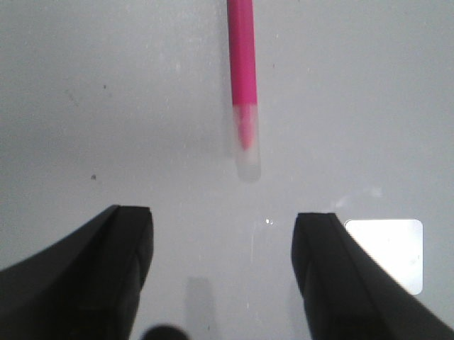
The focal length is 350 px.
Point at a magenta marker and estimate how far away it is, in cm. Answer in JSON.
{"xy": [242, 44], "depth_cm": 21.4}
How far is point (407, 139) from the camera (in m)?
0.217
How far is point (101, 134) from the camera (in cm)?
22.4
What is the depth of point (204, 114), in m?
0.221
